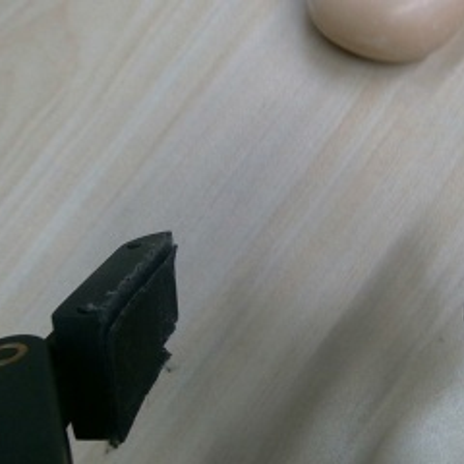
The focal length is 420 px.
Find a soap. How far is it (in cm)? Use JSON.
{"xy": [393, 31], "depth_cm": 12.6}
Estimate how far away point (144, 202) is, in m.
0.14
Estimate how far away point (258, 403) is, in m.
0.12
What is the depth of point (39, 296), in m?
0.13
